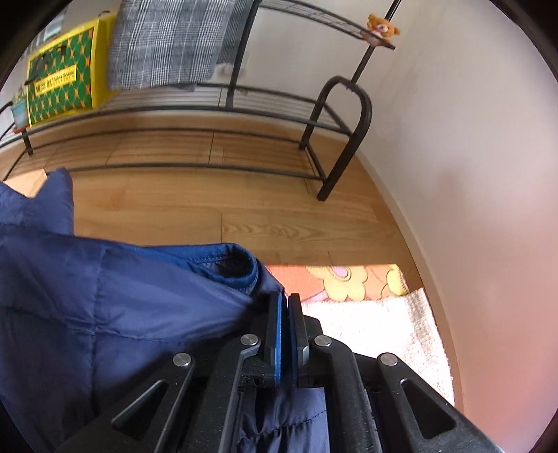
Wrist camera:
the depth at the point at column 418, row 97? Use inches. 25in.
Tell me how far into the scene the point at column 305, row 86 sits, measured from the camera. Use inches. 31in.
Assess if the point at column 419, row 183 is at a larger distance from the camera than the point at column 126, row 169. Yes.
